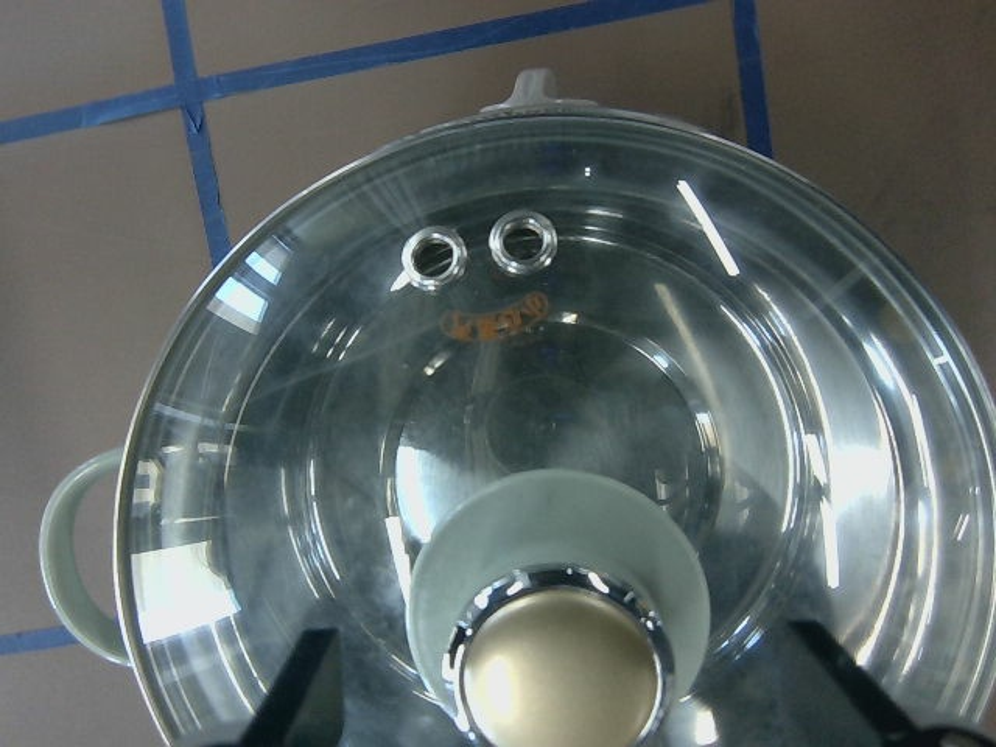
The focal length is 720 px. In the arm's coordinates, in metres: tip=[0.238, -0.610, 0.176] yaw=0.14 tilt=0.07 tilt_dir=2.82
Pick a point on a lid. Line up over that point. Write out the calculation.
Lid: pixel (333, 434)
Going straight down, the gripper lands at: (556, 639)
Error right in the image ~ -0.078 m
Error up in the image ~ 0.031 m
Image right, in the arm's axes = (cos(yaw), sin(yaw)) = (cos(0.14), sin(0.14)) = (0.990, 0.140)
Image up, in the arm's axes = (-sin(yaw), cos(yaw)) = (-0.140, 0.990)
Move = error right * image right + error up * image up = -0.078 * (0.990, 0.140) + 0.031 * (-0.140, 0.990) = (-0.082, 0.020) m
Target = tip + move = (0.238, -0.610) + (-0.082, 0.020) = (0.156, -0.590) m
Distance to move = sqrt((-0.082)**2 + 0.020**2) = 0.084 m
Lined up before the move (within 0.02 m)? 0.084 >= 0.02, so no
